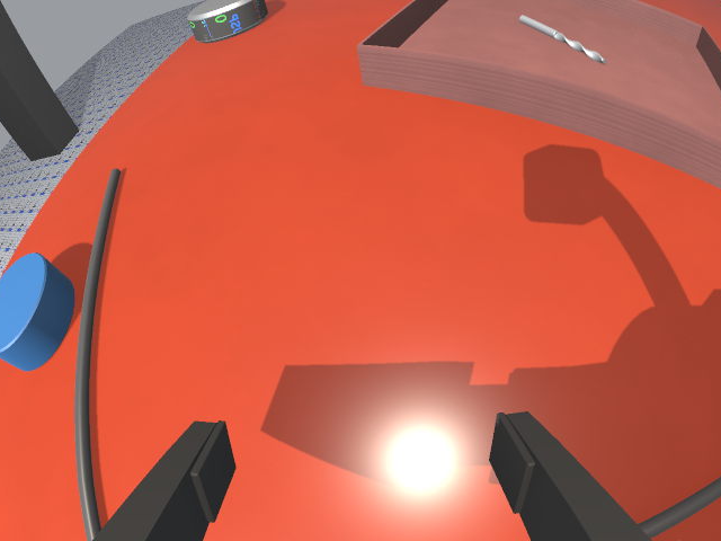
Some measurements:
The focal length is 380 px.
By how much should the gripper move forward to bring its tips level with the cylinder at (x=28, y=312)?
4.2 cm.

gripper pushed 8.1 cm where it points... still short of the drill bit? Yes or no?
Yes.

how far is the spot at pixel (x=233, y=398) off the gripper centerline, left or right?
4.5 cm left.

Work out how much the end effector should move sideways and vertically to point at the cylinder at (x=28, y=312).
15.6 cm left, 2.0 cm up.

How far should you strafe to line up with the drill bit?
15.9 cm right.

